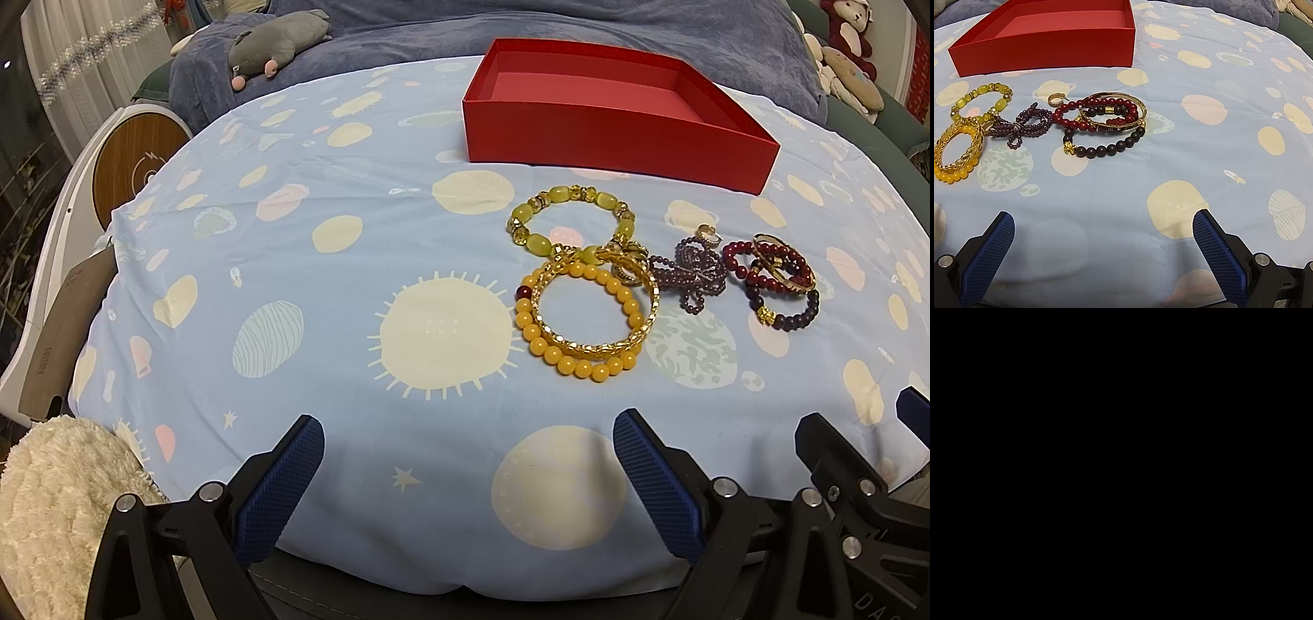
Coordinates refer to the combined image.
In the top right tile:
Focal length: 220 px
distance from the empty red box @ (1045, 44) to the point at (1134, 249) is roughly 221 millimetres
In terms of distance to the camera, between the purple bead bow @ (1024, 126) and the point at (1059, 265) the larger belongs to the purple bead bow @ (1024, 126).
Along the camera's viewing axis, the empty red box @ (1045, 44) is 214 millimetres out.
